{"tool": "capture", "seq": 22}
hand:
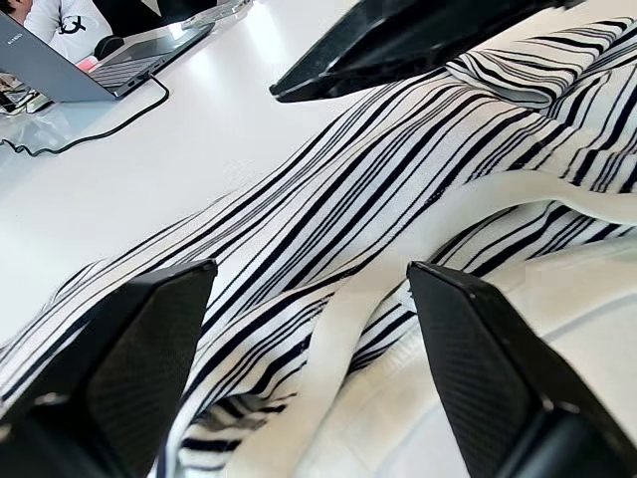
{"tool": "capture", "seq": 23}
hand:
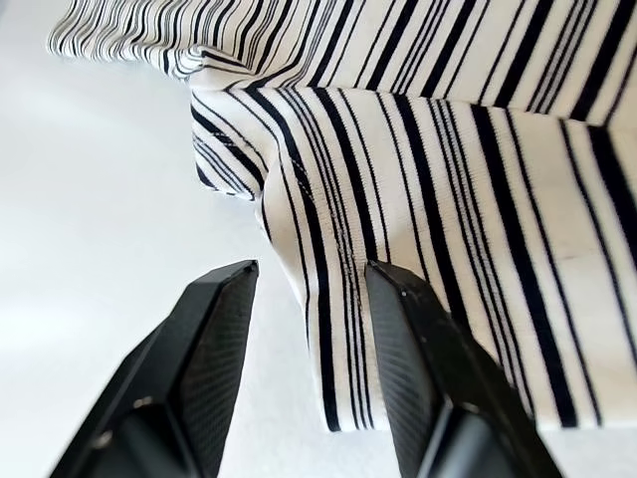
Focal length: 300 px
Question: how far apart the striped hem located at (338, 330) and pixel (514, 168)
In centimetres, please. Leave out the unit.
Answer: 7.4

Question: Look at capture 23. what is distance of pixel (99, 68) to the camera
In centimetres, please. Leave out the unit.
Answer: 20.9

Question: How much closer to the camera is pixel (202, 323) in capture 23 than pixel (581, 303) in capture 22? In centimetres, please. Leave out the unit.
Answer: 4.5

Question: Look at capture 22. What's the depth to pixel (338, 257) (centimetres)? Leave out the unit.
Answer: 15.2

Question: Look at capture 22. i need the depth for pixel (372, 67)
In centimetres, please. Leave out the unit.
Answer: 8.0

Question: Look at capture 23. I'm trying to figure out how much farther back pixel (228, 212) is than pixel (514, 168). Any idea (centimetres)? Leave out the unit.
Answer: 4.8

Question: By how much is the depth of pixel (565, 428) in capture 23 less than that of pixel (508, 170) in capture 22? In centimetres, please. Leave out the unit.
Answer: 6.8

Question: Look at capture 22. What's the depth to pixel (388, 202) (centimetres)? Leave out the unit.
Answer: 15.8

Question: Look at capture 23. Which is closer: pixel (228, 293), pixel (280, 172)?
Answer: pixel (228, 293)

